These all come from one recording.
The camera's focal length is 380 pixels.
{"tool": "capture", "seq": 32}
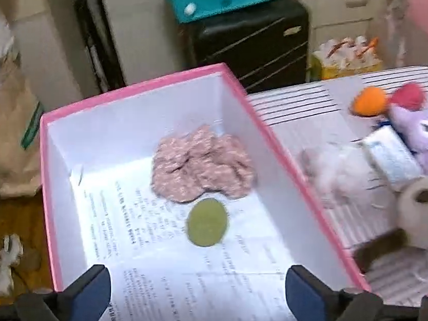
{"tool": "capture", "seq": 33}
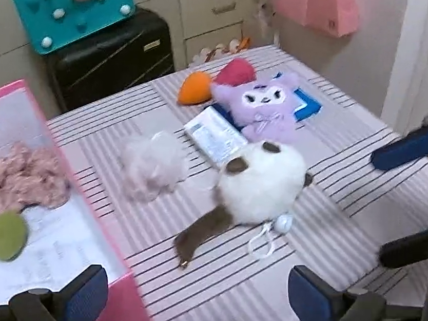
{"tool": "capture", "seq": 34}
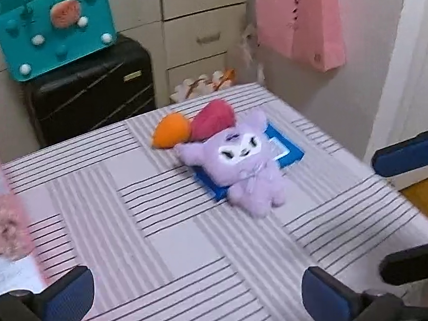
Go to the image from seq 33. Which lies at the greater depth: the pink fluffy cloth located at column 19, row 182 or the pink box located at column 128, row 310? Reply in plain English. It would be the pink fluffy cloth.
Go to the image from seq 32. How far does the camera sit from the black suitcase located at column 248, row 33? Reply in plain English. The depth is 953 mm.
